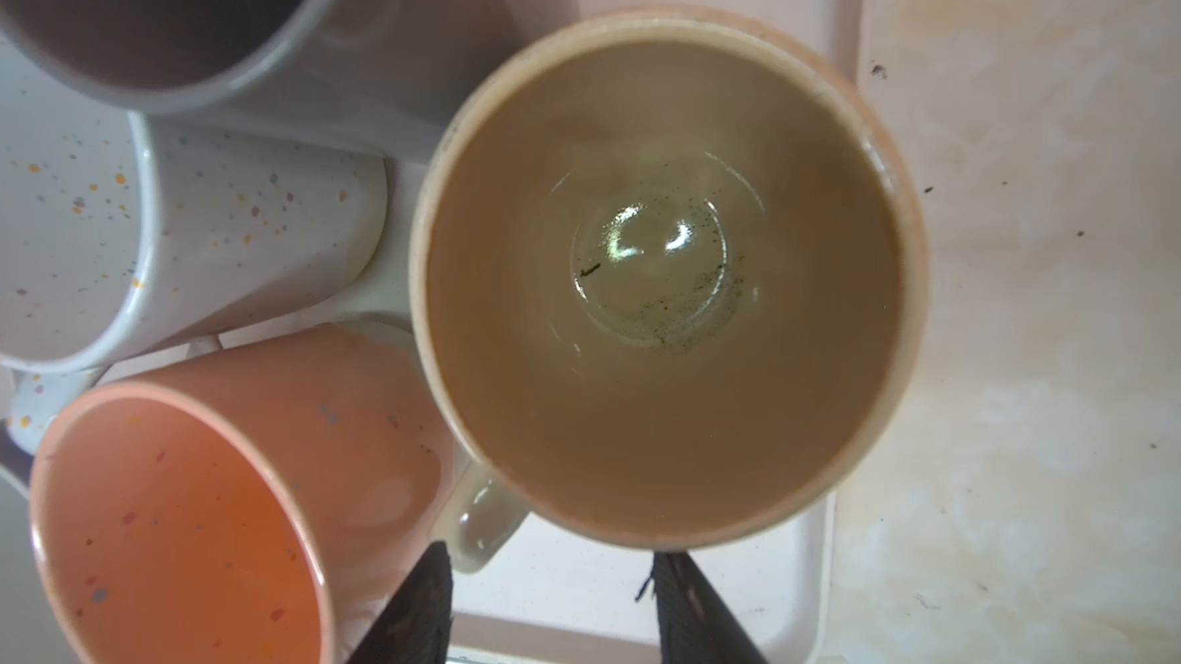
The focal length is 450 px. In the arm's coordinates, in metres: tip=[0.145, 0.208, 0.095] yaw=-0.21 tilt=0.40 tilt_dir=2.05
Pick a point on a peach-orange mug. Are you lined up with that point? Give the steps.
Peach-orange mug: at (268, 435)
Spot straight below the gripper: (599, 414)
Offset right in the picture ≈ -0.060 m
Offset up in the picture ≈ 0.025 m (measured parallel to the ground, though from here the point appears below the landing spot)
Picture right, in the arm's axes = (cos(yaw), sin(yaw)) = (cos(-0.21), sin(-0.21)) = (0.978, -0.208)
Picture up, in the arm's axes = (-sin(yaw), cos(yaw)) = (0.208, 0.978)
Move = offset right × picture right + offset up × picture up = -0.060 × (0.978, -0.208) + 0.025 × (0.208, 0.978) = (-0.053, 0.037) m
Goal = tip + move = (0.145, 0.208) + (-0.053, 0.037) = (0.092, 0.245) m
Distance to move = √((-0.053)² + 0.037²) = 0.065 m
Lined up (within 0.02 m)? 0.065 ≥ 0.02, so no
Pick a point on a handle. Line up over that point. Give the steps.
Handle: at (42, 391)
Spot straight below the gripper: (599, 414)
Offset right in the picture ≈ -0.134 m
Offset up in the picture ≈ 0.028 m
Picture right, in the arm's axes = (cos(yaw), sin(yaw)) = (cos(-0.21), sin(-0.21)) = (0.978, -0.208)
Picture up, in the arm's axes = (-sin(yaw), cos(yaw)) = (0.208, 0.978)
Move = offset right × picture right + offset up × picture up = -0.134 × (0.978, -0.208) + 0.028 × (0.208, 0.978) = (-0.125, 0.055) m
Goal = tip + move = (0.145, 0.208) + (-0.125, 0.055) = (0.020, 0.263) m
Distance to move = √((-0.125)² + 0.055²) = 0.137 m
Lined up before the move (within 0.02 m)? 0.137 ≥ 0.02, so no
